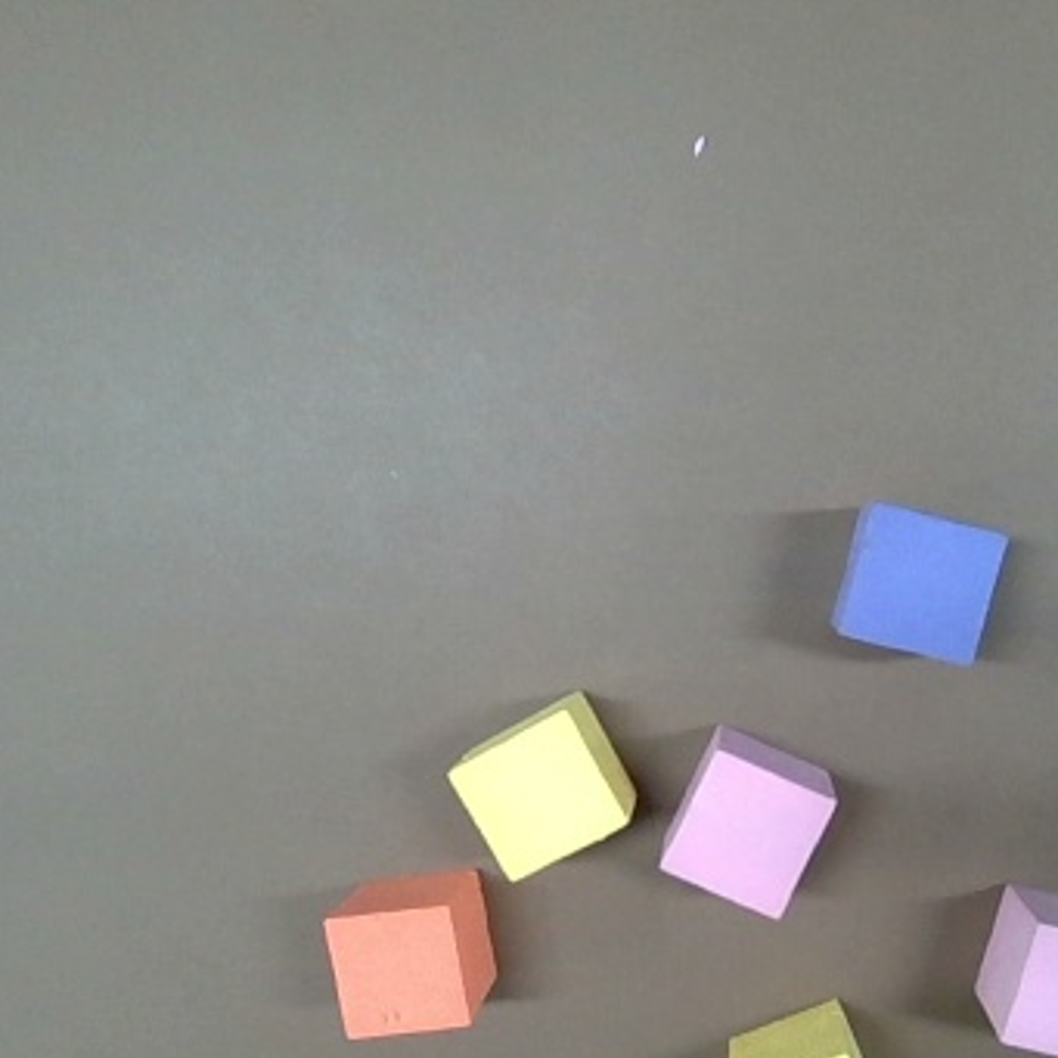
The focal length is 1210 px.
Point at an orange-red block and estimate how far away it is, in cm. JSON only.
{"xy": [407, 938], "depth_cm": 55.1}
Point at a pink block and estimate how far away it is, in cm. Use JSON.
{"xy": [758, 805], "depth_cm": 53.7}
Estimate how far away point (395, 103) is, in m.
0.548
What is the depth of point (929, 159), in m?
0.545
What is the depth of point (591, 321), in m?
0.561
